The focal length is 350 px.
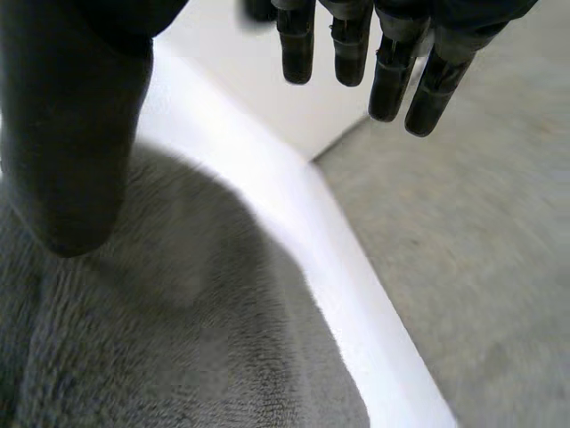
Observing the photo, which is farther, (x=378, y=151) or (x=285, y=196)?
(x=378, y=151)

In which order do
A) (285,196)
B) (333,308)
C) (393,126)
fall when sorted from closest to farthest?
(333,308)
(285,196)
(393,126)

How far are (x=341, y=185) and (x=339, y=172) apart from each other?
0.137 feet

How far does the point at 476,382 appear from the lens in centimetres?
55.2

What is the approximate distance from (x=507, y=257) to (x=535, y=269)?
44 mm

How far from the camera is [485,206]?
0.642 metres

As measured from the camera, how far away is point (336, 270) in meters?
0.576

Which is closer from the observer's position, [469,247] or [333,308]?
[333,308]

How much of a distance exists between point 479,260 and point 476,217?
0.083 m

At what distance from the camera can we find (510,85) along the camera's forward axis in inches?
27.50

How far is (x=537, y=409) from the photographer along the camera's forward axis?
495 mm

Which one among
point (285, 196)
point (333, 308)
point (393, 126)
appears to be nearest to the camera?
point (333, 308)

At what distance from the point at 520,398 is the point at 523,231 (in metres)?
0.259

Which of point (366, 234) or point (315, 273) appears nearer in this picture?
point (315, 273)

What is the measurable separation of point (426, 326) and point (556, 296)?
0.665 feet

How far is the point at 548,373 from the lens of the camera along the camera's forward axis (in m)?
0.503

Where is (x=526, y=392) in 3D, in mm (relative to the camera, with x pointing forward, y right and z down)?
(509, 359, 266)

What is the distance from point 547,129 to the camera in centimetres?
62.4

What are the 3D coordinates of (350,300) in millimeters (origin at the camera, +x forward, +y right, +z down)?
(540, 106, 138)

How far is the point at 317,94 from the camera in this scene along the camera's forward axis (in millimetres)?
816

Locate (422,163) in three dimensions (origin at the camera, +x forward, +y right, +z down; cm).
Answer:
(75.8, 30.5, -10.3)

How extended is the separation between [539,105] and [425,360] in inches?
20.22

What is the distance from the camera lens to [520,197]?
61.0 cm
